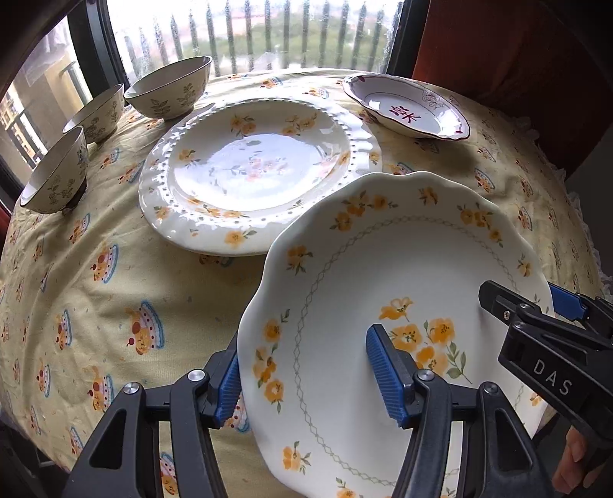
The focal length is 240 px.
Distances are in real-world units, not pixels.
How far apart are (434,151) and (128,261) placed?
0.34 metres

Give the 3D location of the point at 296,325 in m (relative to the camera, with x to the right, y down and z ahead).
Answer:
(-0.006, 0.028, 0.110)

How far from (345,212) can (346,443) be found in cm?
12.5

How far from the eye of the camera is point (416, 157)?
8.68 inches

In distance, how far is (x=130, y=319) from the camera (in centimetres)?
13.9

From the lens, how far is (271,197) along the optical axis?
0.583 feet

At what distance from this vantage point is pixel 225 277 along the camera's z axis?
0.515ft

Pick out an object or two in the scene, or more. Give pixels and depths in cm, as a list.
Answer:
- shallow red-rimmed dish [405,109]: 25.9 cm
- yellow tablecloth [114,299]: 14.3 cm
- beaded-rim plate [249,172]: 18.9 cm

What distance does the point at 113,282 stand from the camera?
0.15 metres

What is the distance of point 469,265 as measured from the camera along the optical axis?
137 mm

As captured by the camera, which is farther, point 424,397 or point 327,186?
point 327,186

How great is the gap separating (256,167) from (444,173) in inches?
7.72

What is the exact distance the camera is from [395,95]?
0.887 feet

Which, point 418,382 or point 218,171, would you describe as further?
point 218,171

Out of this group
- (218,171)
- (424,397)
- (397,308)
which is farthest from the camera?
(218,171)

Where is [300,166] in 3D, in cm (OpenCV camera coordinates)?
(-0.7, -8.9, 19.2)

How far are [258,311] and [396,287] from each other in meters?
0.08

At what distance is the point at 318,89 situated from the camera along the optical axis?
10.69 inches
